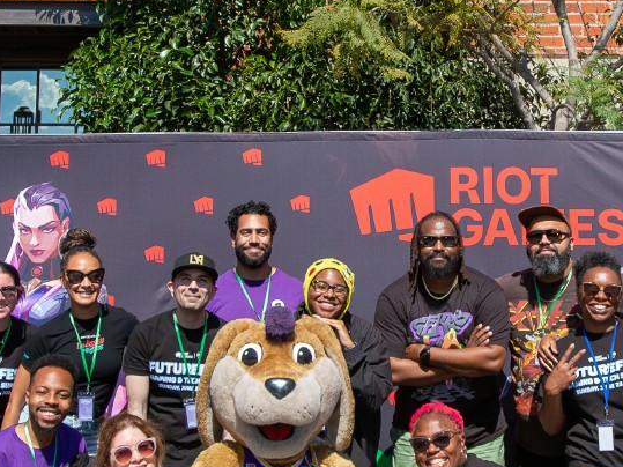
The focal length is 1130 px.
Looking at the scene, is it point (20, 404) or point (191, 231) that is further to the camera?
point (191, 231)

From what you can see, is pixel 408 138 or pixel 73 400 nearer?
pixel 73 400

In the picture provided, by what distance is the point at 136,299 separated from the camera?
22.5ft

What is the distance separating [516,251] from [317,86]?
260 cm

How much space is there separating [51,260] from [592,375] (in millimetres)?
3656

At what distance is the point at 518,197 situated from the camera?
22.3 ft

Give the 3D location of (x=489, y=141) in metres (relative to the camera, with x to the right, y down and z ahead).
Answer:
(1.09, -0.56, 6.85)

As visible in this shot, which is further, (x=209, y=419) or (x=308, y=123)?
(x=308, y=123)

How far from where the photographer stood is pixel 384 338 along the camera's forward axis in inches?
203

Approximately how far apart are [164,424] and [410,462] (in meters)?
1.15

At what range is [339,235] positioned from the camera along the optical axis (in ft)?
22.3

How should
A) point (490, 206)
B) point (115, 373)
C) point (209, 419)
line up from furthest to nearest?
point (490, 206) > point (115, 373) > point (209, 419)

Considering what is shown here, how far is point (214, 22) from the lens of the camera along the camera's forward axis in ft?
29.9

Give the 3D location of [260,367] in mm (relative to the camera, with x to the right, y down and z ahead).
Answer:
(-191, 513, 4360)

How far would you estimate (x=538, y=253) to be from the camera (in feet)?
16.9

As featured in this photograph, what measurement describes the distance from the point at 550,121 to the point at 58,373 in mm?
5445

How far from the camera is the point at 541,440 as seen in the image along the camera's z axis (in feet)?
15.8

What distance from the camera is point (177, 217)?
6.91 m

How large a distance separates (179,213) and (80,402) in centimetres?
189

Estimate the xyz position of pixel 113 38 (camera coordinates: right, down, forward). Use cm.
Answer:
(-154, -153, 927)

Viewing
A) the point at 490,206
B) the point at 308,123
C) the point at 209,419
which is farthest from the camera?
the point at 308,123

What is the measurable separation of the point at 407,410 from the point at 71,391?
58.7 inches

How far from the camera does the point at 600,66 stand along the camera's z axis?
335 inches
